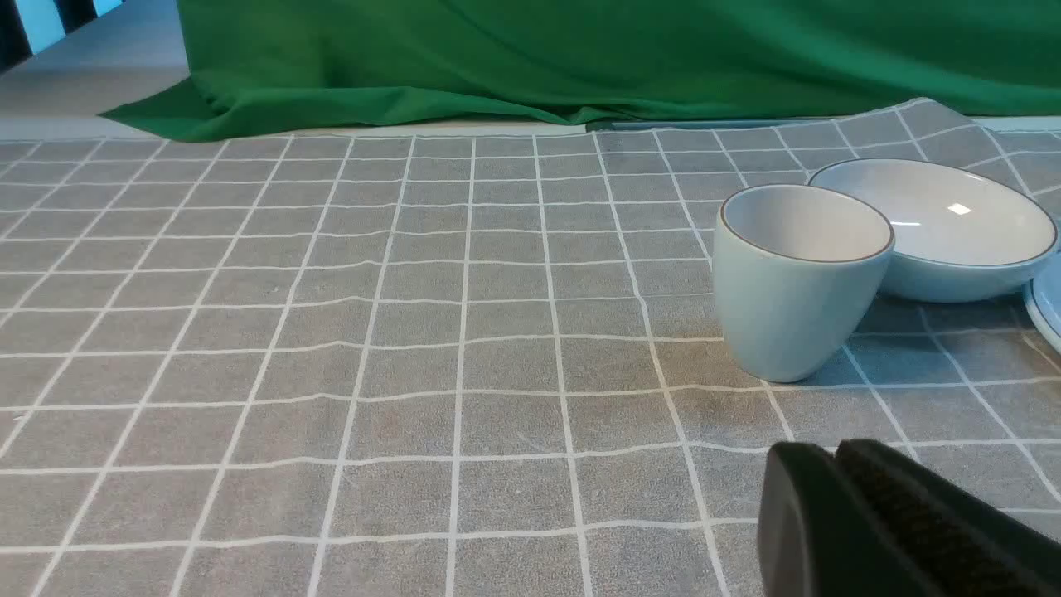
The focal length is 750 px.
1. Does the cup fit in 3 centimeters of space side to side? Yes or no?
no
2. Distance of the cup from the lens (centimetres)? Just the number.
30.9
